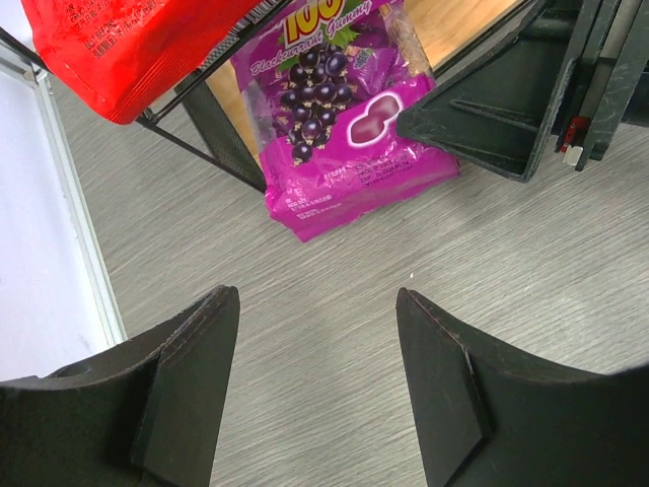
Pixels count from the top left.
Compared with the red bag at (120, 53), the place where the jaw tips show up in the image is lower.
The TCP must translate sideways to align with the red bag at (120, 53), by 7 cm to the left.
